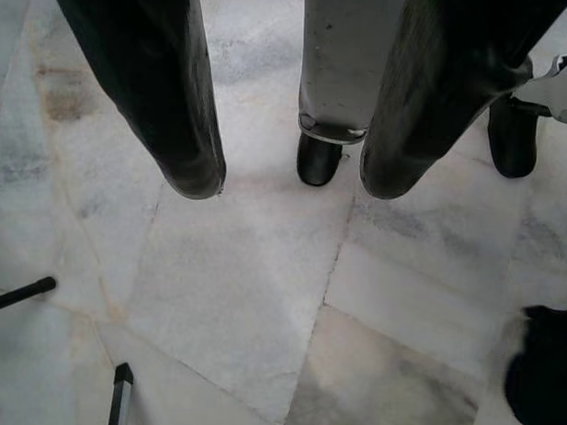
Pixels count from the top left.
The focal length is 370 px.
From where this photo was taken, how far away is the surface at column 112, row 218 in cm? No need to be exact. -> approx. 63 cm
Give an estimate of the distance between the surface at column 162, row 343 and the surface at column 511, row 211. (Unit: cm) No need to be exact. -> approx. 62 cm
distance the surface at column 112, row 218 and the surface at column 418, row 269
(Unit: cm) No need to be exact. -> approx. 52 cm
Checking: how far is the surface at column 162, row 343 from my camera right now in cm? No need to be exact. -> approx. 62 cm
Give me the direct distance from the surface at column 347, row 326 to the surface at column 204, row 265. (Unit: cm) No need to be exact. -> approx. 26 cm
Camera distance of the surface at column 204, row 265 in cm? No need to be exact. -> approx. 62 cm
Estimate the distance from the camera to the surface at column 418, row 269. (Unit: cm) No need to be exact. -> approx. 59 cm
